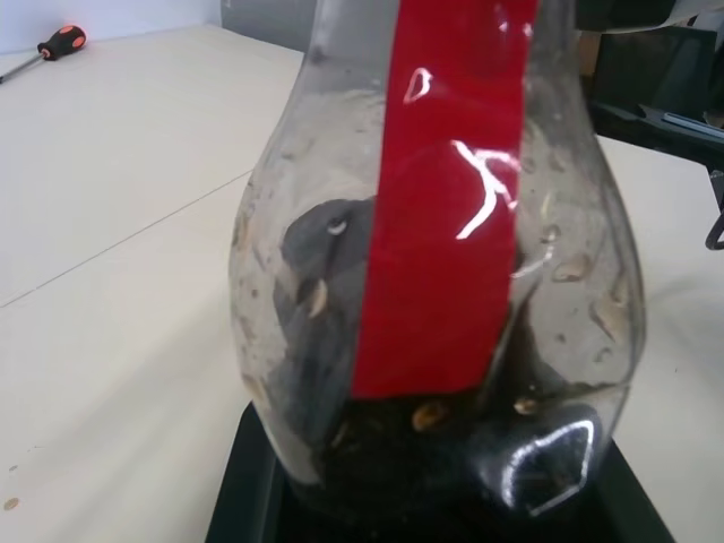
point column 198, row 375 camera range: 23 cm.
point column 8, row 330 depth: 23 cm.
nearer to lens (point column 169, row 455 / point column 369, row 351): Point column 369, row 351.
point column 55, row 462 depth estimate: 19 cm.
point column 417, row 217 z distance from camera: 9 cm.
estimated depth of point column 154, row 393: 22 cm.
